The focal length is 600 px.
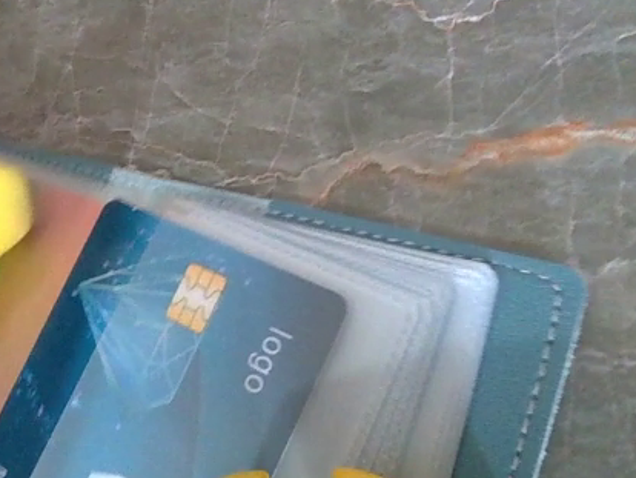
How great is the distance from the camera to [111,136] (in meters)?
0.14

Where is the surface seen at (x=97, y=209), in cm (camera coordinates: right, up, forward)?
(-4.6, 0.6, 12.4)

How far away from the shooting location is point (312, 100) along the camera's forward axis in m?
0.13

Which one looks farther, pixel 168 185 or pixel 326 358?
pixel 168 185

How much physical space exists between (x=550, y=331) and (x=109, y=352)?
78 mm

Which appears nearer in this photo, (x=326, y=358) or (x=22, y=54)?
(x=326, y=358)

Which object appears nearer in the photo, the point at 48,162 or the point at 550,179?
the point at 550,179

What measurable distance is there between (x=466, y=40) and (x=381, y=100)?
0.064ft

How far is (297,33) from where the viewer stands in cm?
13.3

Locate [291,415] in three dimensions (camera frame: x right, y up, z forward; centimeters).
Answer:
(-0.4, -2.9, 9.7)

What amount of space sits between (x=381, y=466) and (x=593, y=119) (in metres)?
0.07

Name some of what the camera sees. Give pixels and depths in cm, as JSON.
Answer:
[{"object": "blue credit card", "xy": [155, 369], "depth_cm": 10.6}]

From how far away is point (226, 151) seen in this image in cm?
13.1

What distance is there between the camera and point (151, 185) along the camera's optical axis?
0.13 metres

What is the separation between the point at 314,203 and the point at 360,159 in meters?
0.01

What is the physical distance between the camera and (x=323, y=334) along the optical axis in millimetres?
99

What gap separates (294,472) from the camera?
0.09 m

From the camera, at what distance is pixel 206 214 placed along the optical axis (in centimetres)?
11.5
